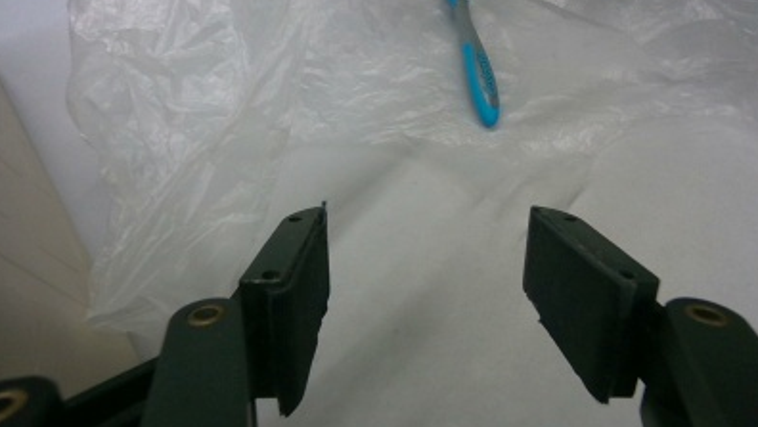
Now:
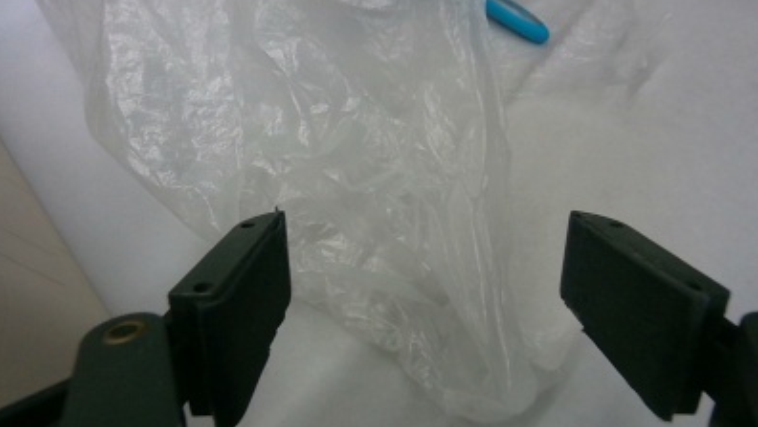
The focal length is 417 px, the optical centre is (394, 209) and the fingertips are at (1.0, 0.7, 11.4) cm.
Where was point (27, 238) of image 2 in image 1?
[56, 252]
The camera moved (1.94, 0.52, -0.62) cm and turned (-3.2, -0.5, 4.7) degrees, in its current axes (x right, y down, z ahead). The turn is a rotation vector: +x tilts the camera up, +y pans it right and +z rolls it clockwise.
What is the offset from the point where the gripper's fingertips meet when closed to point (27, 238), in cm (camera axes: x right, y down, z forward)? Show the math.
Same point in image 1: (56, 252)
Lens distortion: small
Without the rotation = (56, 252) rotated by (3.2, 0.5, -4.7) degrees = (68, 255)
Shift in x = 68 - 27 = 41 px
Pixels from centre = 68 - 394 = -326 px
Depth = (focal length * move right - pixels from centre * move ahead) / shift = (417 * 1.94 - (-326) * (-0.62)) / 41 = (808.98 - 202.12) / 41 = 606.86 / 41 = 14.8 cm
Right of the camera ≈ -13.2 cm
Down from the camera ≈ 1.0 cm
Offset = (right, down, depth) - fingertips = (-13.2, 1.0, 14.8) - (1.0, 0.7, 11.4) = (-14.2, 0.3, 3.4) cm
Between the fingers? no
